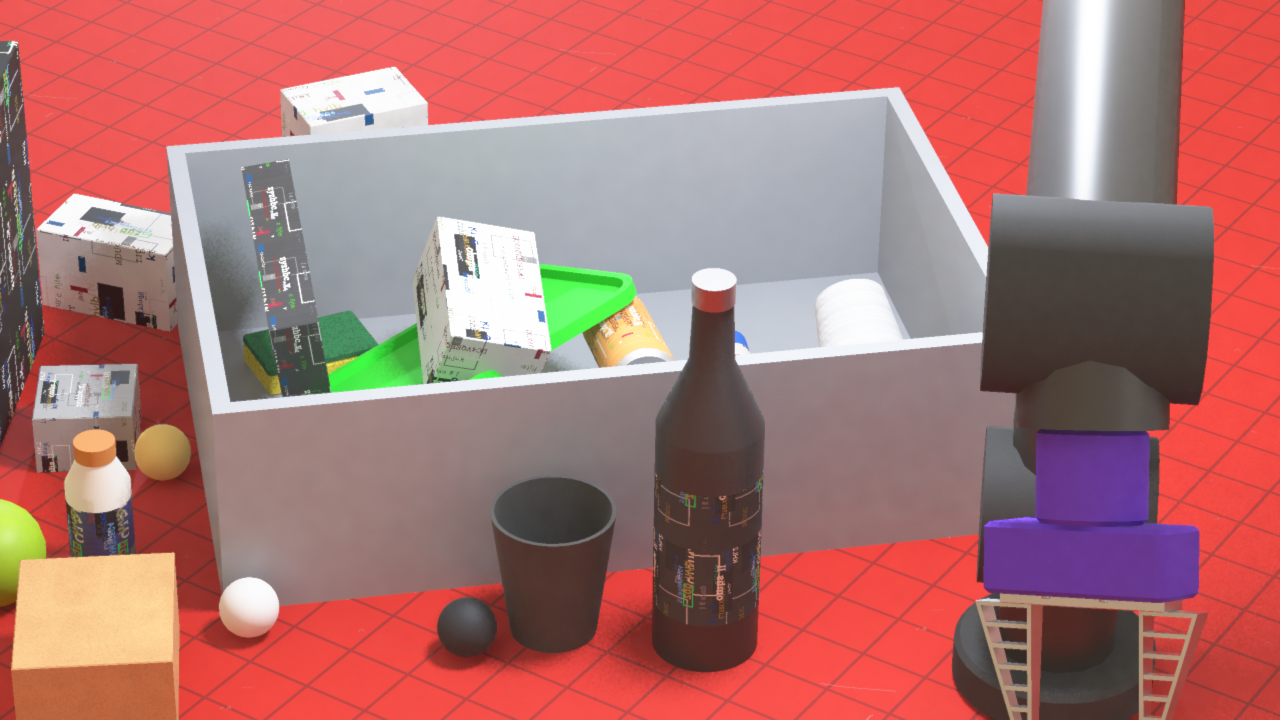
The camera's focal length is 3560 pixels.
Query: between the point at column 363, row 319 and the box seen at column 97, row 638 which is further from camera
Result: the point at column 363, row 319
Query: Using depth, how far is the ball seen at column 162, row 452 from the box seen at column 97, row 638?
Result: 0.29m
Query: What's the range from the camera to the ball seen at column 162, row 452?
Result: 2.70m
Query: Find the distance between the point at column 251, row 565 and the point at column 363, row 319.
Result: 0.41m
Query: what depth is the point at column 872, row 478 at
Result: 2.63m
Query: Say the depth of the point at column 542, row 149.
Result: 2.87m
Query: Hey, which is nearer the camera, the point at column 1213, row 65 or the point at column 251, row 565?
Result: the point at column 251, row 565
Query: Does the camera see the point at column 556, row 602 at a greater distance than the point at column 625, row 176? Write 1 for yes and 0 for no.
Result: 0
